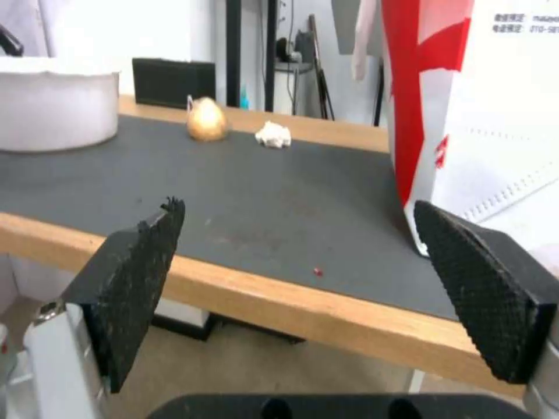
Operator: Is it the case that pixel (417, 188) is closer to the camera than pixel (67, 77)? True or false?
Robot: True
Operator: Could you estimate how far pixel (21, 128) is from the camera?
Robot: It's 0.419 metres away.
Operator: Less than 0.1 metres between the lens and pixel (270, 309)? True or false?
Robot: False
